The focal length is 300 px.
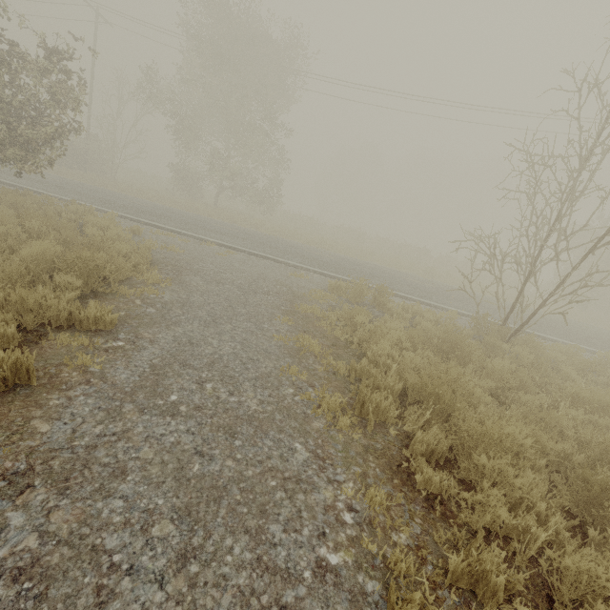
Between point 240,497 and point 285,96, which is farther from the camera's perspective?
point 285,96

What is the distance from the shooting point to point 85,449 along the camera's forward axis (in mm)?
2662

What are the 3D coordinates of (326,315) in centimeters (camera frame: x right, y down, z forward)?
(55, 26, 778)

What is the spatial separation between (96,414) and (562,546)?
466 cm

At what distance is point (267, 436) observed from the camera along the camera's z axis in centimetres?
336

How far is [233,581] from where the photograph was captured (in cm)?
204

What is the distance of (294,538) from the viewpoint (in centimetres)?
240

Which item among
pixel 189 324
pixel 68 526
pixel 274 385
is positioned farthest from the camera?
pixel 189 324

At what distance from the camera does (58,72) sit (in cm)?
1004

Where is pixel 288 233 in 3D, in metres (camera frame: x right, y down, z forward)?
(-1.17, -4.98, 21.41)

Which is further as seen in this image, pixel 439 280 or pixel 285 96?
pixel 285 96

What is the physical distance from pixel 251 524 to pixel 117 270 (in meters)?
5.74

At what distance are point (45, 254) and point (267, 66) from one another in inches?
870

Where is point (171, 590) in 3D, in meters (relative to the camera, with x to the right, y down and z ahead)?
(-0.84, 1.79, 1.91)

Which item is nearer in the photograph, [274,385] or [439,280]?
[274,385]

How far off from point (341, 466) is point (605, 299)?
27930 mm

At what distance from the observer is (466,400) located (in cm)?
446

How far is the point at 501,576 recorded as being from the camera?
85.7 inches

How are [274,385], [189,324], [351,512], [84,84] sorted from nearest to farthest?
[351,512], [274,385], [189,324], [84,84]

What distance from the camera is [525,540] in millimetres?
2852

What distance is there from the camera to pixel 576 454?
13.5 ft
